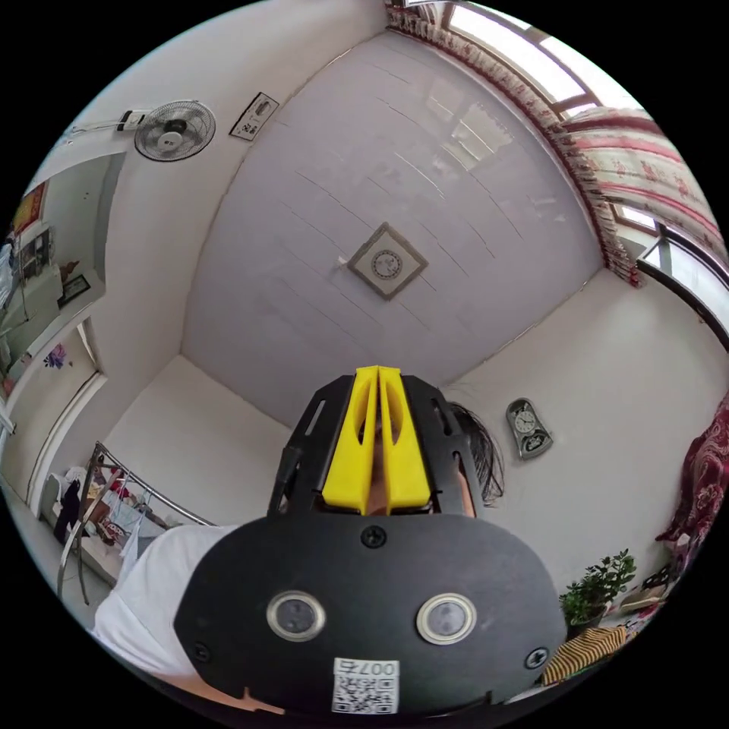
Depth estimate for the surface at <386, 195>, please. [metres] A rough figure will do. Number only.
1.3
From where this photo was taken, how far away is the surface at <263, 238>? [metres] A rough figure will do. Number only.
1.5
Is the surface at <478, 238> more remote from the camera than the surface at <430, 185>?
yes
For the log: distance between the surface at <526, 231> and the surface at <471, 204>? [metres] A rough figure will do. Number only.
0.5
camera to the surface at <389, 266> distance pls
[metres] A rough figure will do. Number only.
1.6
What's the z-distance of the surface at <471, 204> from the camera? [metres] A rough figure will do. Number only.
1.2
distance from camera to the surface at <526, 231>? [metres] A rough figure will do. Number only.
1.3
